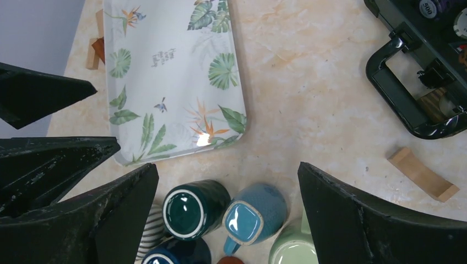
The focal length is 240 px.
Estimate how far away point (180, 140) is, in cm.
46.0
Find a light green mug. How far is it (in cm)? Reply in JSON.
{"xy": [292, 249], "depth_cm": 28.7}
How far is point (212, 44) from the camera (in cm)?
45.9
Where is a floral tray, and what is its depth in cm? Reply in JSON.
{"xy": [177, 115], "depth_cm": 46.9}
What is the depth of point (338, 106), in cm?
37.1
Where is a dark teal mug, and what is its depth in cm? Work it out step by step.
Pixel: (196, 201)
Endpoints: (190, 182), (203, 235)
Size in the image = √((203 − 190)² + (235 − 182)²) = 55 px
True size ≈ 7.7 cm
Depth = focal length × true size ÷ size in the image = 240 × 7.7 ÷ 55 = 33.6 cm
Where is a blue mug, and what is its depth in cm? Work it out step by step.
Pixel: (255, 216)
Endpoints: (239, 193), (261, 241)
Size in the image = √((261 − 239)² + (241 − 193)²) = 53 px
True size ≈ 6.7 cm
Depth = focal length × true size ÷ size in the image = 240 × 6.7 ÷ 53 = 30.3 cm
